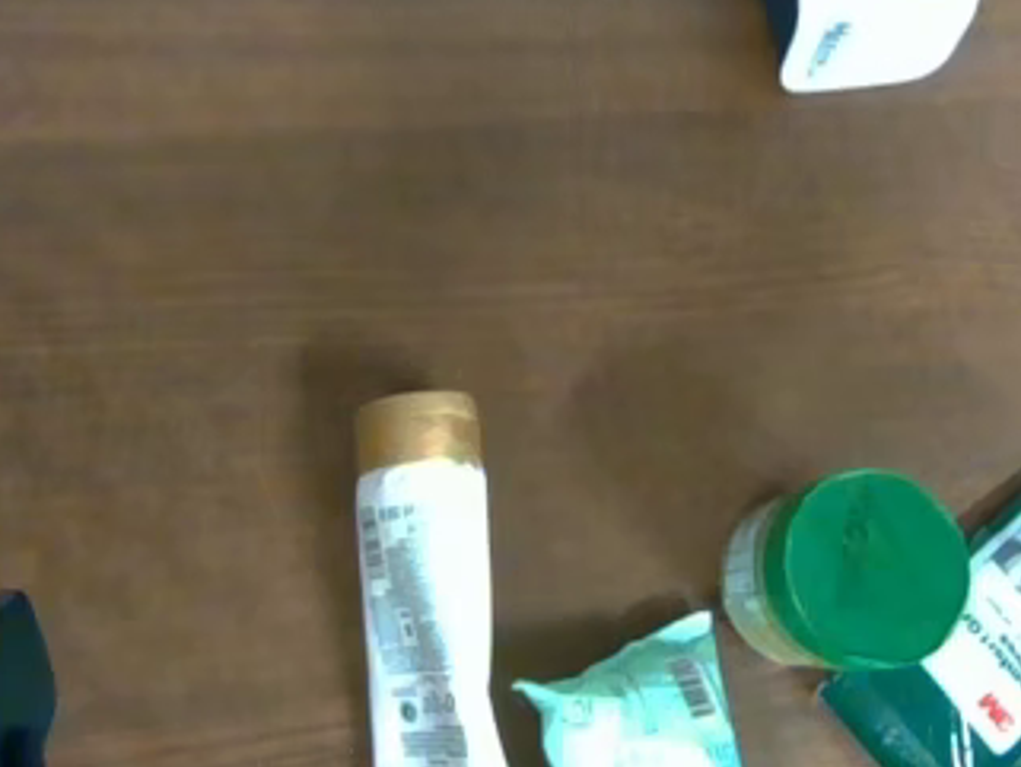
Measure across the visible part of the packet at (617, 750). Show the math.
Actual span ≈ 6.5 cm
Edges: (551, 764), (728, 729)
Span in pixels = sqrt((728 - 551)^2 + (764 - 729)^2) = 180 px
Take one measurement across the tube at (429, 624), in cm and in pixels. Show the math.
Actual span ≈ 4.6 cm
Edges: (366, 630), (487, 619)
Span in pixels = sqrt((487 - 366)^2 + (630 - 619)^2) = 121 px
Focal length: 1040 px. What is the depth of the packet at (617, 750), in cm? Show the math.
Depth = focal length * actual span / span in pixels = 1040 * 6.5 / 180 = 37.6 cm
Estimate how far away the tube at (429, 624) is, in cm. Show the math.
Depth = focal length * actual span / span in pixels = 1040 * 4.6 / 121 = 39.5 cm
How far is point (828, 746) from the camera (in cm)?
40.6
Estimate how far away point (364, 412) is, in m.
0.396
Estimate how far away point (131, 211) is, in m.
0.447
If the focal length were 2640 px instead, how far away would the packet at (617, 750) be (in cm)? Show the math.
Depth = focal length * actual span / span in pixels = 2640 * 6.5 / 180 = 95.3 cm
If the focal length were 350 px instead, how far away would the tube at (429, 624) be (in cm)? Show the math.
Depth = focal length * actual span / span in pixels = 350 * 4.6 / 121 = 13.3 cm
